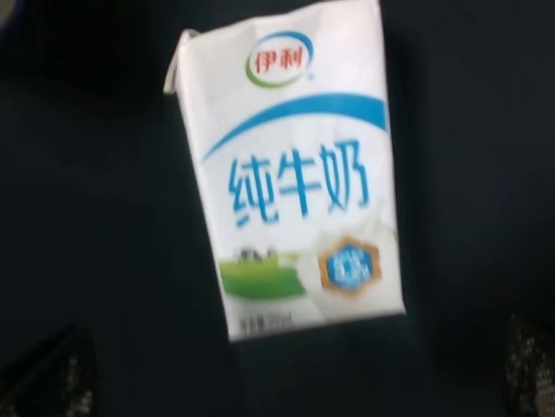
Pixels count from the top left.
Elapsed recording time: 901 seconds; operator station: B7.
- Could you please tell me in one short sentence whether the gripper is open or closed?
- The gripper appears to be open.
- Depth reading at the carton at (295,174)?
- About 170 mm
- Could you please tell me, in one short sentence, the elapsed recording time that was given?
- The elapsed recording time is 901 seconds.
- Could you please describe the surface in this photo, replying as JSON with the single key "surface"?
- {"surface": "plain, very dark, nearly black"}
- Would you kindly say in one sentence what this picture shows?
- A white milk carton with blue Chinese lettering and a red, blue and green logo lies on a dark surface, with blurry dark gripper fingers at the lower corners.
